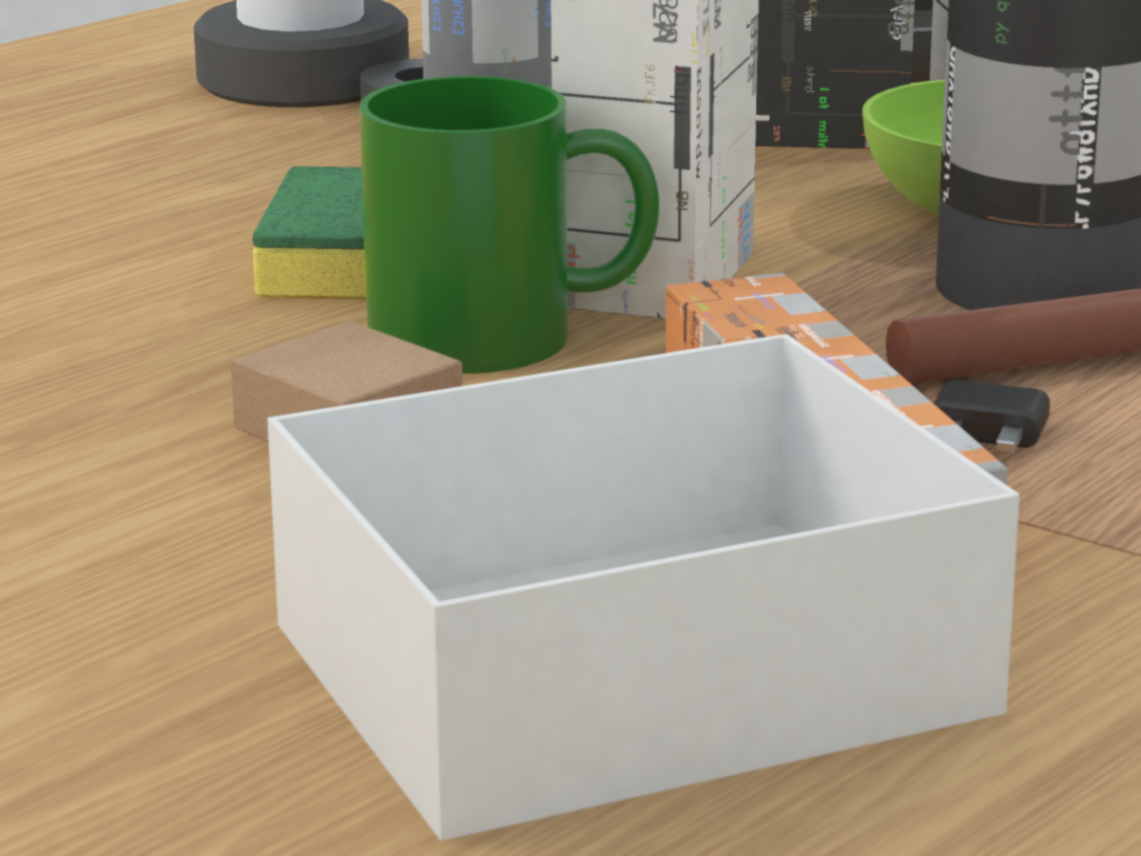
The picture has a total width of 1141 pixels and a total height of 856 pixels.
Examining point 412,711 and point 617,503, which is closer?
point 412,711

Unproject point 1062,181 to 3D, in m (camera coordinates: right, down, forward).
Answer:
(0.194, -0.097, 1.091)

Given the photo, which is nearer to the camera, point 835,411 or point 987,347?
point 835,411

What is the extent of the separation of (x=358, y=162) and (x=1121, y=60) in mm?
404

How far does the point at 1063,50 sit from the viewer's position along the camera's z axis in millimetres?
1071

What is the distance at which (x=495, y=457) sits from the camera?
875 millimetres

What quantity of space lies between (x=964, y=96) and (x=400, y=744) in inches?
17.71

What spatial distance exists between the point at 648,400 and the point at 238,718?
17.4cm

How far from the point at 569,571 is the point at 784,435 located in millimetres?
86

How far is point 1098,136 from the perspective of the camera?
108.5 cm

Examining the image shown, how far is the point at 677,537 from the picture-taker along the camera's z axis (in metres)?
0.91

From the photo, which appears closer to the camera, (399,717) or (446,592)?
(399,717)

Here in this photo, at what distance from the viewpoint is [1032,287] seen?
1109mm

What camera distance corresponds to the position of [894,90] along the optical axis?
1.27 m

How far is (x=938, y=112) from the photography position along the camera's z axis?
1.29 meters

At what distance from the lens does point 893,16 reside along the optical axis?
1316mm

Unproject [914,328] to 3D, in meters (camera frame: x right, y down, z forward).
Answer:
(0.129, -0.037, 1.040)
